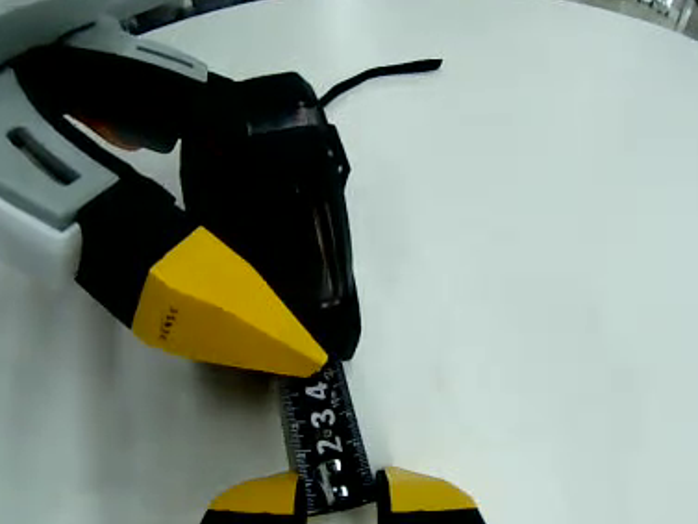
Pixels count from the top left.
Check which of the spot at pixel column 295, row 78 and the spot at pixel column 173, row 152 is farther from the camera. spot at pixel column 173, row 152
need distance the spot at pixel column 24, row 284 to the spot at pixel column 508, row 45
Use metres. No need to be exact. Number only. 0.41
The spot at pixel column 508, row 45 further away than the spot at pixel column 423, row 452? Answer yes or no. Yes
I need the depth offset of the spot at pixel column 576, row 102 relative to the spot at pixel column 24, row 284, please. Use metres. No need to be exact. Number only. 0.07
how far between the spot at pixel column 173, row 152 and the spot at pixel column 386, row 60
Use metres. No need to be exact. Number only. 0.17
distance from camera to the spot at pixel column 386, row 60 in metres? No need to be exact. Number only. 0.27
If you measured straight from the spot at pixel column 423, row 452 to the spot at pixel column 576, row 102 with a ruler, what would you get in metres? No need to be exact. Number only. 0.27
